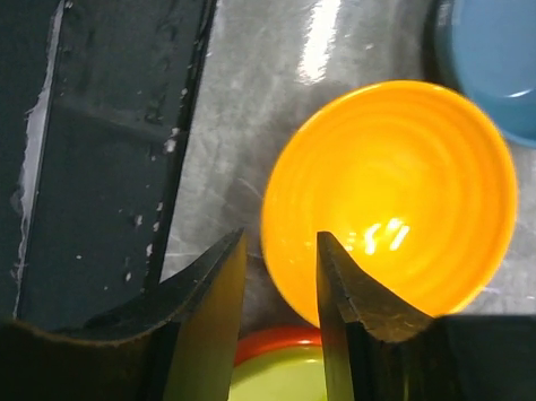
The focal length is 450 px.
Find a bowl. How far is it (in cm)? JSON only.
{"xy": [400, 170], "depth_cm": 23.3}
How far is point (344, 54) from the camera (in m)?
0.23
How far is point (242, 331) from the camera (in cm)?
25.8
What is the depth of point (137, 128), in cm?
22.3
